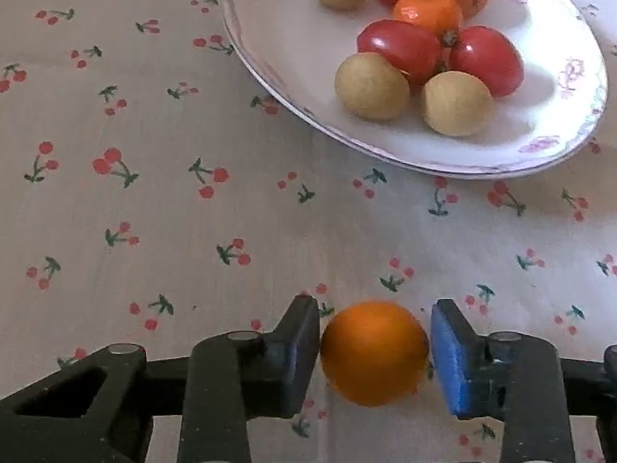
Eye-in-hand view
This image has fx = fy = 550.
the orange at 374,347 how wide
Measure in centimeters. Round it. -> About 3 cm.
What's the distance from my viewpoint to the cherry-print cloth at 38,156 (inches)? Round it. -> The cherry-print cloth at 38,156 sits about 7 in away.
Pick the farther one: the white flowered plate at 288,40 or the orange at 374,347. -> The farther one is the white flowered plate.
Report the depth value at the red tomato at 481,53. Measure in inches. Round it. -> It's roughly 9 in from the lens.
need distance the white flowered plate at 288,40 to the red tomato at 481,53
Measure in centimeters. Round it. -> I get 9 cm.
